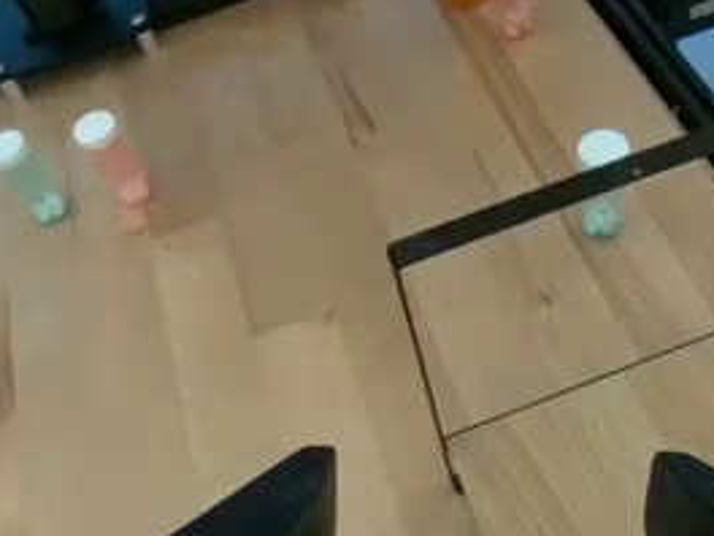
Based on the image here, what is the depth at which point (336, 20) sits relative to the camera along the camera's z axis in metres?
0.659

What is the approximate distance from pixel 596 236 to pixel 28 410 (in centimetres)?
33.8

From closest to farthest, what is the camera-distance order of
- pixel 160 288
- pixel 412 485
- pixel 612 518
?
pixel 612 518 < pixel 412 485 < pixel 160 288

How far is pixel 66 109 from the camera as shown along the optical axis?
0.662 m

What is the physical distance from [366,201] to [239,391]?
0.144 metres

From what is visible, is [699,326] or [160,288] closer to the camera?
[699,326]

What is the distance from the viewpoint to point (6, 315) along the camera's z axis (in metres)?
0.553

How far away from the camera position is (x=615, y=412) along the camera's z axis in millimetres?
378

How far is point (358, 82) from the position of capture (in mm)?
613

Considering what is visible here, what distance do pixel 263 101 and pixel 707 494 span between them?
1.846ft

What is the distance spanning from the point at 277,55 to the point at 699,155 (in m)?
0.420

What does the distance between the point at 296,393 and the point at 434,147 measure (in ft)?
0.614

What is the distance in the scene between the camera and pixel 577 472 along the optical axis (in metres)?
0.365

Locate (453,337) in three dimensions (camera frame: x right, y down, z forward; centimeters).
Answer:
(5.3, 3.8, 47.4)

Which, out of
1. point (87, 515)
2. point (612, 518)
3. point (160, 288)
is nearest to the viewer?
point (612, 518)

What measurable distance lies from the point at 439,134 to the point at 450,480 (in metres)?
0.237

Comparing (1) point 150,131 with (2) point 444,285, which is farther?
(1) point 150,131

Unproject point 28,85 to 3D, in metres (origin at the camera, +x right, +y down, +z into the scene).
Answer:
(-0.245, -0.136, 0.687)

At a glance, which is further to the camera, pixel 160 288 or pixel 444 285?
pixel 160 288

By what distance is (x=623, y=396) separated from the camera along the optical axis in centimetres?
38.1

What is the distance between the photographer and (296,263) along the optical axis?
1.733 feet

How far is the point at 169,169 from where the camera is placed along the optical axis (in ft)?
1.968

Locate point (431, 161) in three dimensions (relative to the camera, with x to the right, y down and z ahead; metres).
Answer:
(0.047, -0.066, 0.555)
